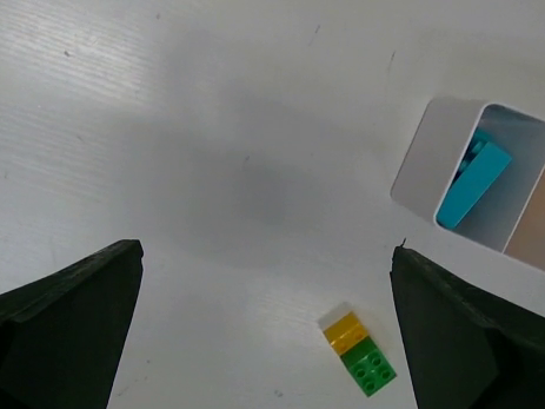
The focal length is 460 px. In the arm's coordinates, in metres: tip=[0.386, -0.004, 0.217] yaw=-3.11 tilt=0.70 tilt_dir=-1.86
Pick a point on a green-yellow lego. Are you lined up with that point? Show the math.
Green-yellow lego: at (359, 351)
Going straight down, the gripper lands at: (206, 165)
Gap right in the picture ≈ 0.117 m
Gap up in the picture ≈ -0.155 m
Picture right, in the arm's axes = (cos(yaw), sin(yaw)) = (cos(-3.11), sin(-3.11)) = (-1.000, -0.032)
Picture up, in the arm's axes = (-sin(yaw), cos(yaw)) = (0.032, -1.000)
Move = gap right * picture right + gap up * picture up = 0.117 * (-1.000, -0.032) + (-0.155) * (0.032, -1.000) = (-0.122, 0.151) m
Goal = tip + move = (0.386, -0.004) + (-0.122, 0.151) = (0.264, 0.147) m
Length of the move = sqrt((-0.122)^2 + 0.151^2) = 0.194 m
Lined up (within 0.02 m)? 0.194 >= 0.02, so no
